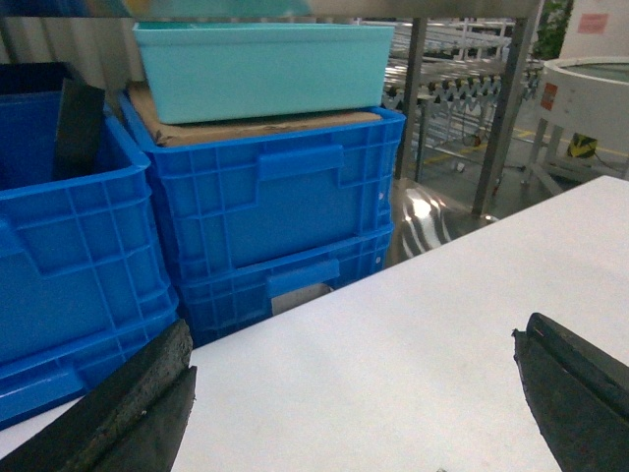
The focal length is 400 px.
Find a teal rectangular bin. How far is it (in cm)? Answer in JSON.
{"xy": [210, 71], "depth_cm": 44.3}
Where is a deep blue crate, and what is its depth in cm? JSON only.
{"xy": [246, 202], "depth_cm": 44.3}
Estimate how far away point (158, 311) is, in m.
0.404
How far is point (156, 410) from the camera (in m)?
0.083
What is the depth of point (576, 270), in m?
0.580
